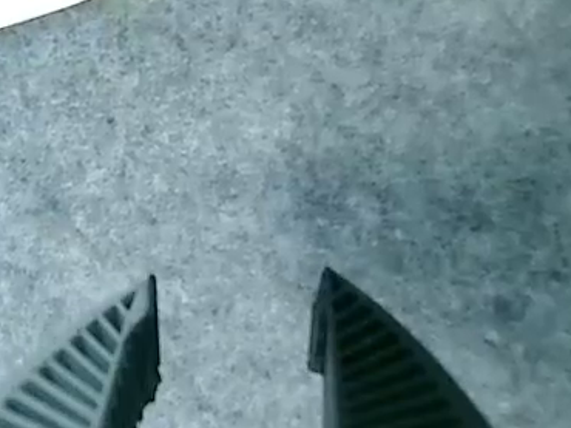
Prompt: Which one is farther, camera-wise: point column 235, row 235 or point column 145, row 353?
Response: Point column 235, row 235.

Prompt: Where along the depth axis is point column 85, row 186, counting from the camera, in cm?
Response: ~16.0 cm.

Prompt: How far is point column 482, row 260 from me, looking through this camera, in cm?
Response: ~14.5 cm.

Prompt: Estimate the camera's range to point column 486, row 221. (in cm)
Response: ~14.4 cm.

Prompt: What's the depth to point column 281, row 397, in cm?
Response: ~15.5 cm.

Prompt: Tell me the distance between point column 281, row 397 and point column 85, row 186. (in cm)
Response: ~6.6 cm.

